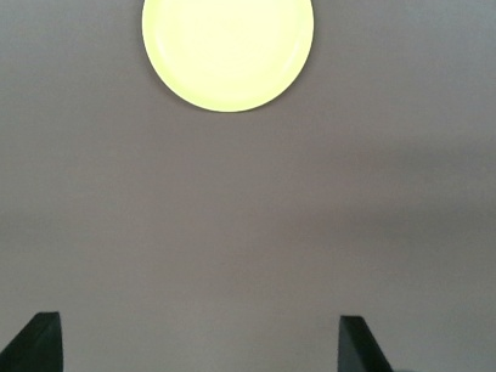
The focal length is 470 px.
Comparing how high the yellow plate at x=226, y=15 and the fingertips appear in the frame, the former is higher.
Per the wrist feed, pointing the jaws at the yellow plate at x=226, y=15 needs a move up.
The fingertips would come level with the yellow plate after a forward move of 37.1 cm.
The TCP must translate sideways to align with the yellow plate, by 0.4 cm to the right.
